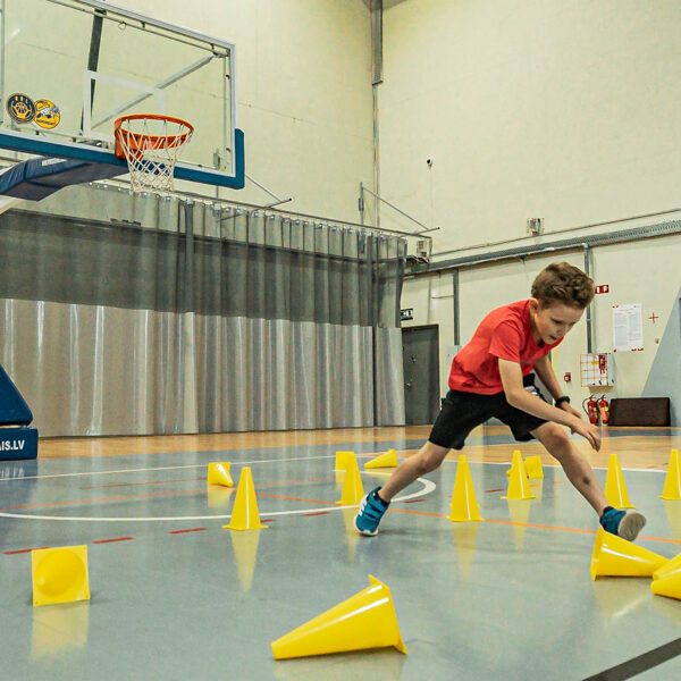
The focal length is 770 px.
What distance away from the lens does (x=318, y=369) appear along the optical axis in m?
16.3

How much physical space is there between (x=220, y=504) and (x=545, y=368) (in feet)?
7.29

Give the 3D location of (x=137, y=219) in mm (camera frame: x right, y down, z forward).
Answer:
(-3688, -2200, 13984)

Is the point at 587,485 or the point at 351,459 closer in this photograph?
the point at 587,485

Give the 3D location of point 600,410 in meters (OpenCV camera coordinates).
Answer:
(4.82, 1.29, 14.22)

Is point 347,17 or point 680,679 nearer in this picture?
point 680,679

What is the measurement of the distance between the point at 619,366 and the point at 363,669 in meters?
13.5

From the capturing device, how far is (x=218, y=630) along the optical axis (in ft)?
6.80

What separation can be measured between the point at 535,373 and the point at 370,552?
1.36 metres

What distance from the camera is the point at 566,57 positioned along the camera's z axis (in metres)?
15.2

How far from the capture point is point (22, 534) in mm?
3629

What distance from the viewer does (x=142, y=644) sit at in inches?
77.4

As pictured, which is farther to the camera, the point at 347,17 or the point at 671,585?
the point at 347,17

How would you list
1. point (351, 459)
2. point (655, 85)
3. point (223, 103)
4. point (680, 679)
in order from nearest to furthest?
point (680, 679) < point (351, 459) < point (223, 103) < point (655, 85)

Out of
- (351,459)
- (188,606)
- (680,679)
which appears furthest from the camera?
(351,459)

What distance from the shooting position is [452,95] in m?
17.1

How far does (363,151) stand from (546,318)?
629 inches

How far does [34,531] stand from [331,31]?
643 inches

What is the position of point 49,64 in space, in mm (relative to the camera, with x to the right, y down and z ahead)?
(-2573, -2442, 6789)

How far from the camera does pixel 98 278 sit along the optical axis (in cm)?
1348

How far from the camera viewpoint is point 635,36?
46.7 ft

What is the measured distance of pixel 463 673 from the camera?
173 cm

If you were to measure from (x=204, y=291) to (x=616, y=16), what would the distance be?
938 cm
